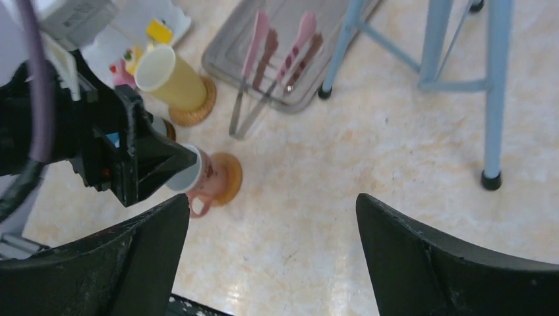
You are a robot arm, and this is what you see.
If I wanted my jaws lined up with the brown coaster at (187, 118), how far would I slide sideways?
0.167 m left

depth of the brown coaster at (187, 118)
About 0.531 m

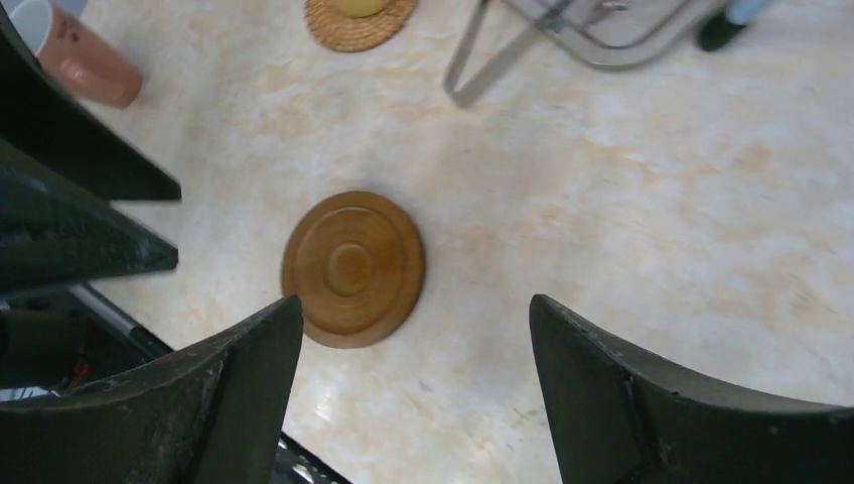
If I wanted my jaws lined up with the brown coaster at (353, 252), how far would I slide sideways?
0.047 m left

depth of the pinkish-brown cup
About 0.373 m

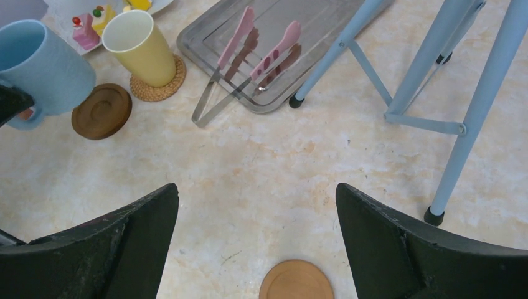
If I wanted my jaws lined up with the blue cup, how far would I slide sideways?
0.267 m left

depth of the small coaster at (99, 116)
About 0.470 m

